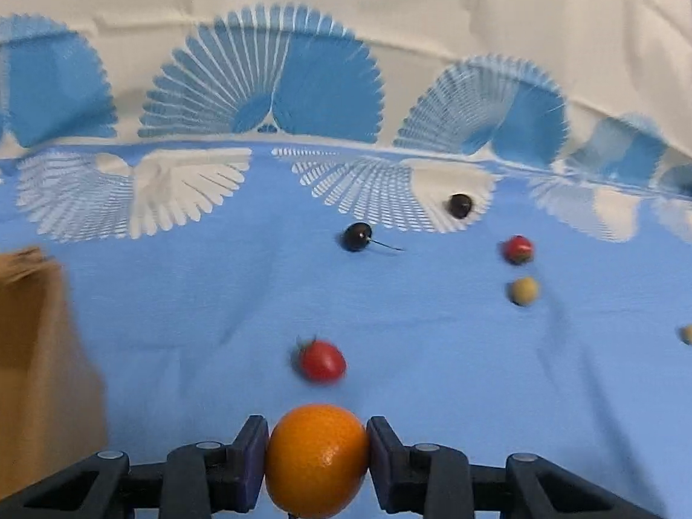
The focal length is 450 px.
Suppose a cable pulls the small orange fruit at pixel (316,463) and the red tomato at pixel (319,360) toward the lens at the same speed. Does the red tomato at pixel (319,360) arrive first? no
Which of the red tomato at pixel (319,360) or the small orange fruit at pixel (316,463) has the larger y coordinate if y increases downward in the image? the small orange fruit
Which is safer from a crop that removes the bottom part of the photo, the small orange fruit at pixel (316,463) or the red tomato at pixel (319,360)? the red tomato
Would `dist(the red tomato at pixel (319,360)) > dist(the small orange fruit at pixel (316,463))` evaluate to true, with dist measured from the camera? yes
